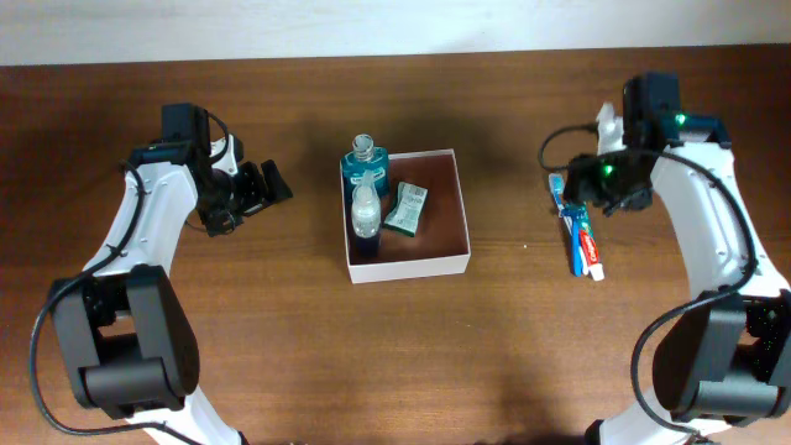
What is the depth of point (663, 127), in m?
0.576
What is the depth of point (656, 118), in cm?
58.6
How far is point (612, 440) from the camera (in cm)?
65.7
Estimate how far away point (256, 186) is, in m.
0.799
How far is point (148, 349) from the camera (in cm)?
47.2
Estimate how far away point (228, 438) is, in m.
0.658
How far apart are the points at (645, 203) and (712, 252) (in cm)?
28.6
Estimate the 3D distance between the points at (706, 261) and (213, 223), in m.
0.625
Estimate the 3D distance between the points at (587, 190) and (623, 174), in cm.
6.8
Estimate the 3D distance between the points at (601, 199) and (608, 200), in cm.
1.0
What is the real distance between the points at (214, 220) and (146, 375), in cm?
36.6
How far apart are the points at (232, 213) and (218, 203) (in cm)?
4.8
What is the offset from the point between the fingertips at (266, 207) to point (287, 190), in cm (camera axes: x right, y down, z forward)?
3.8, -2.4, -2.4
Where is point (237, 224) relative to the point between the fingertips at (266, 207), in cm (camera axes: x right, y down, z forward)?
-4.3, 2.8, -0.8
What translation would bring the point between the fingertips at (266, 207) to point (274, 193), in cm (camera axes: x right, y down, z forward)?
3.4, -1.7, -9.3
